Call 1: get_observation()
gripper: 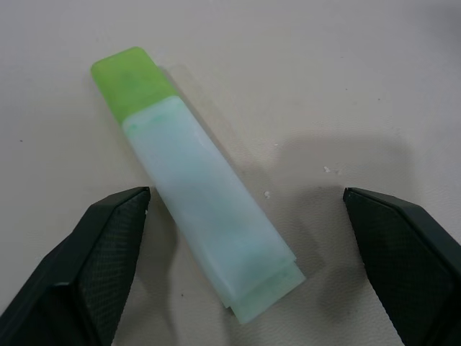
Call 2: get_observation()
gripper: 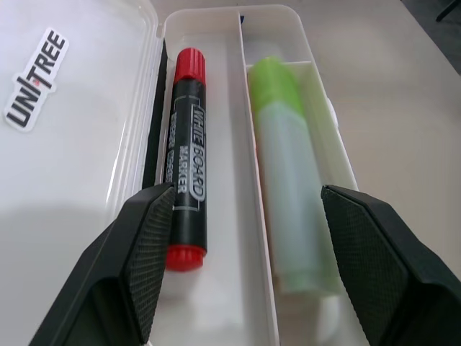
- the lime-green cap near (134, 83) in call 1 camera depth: 106 mm
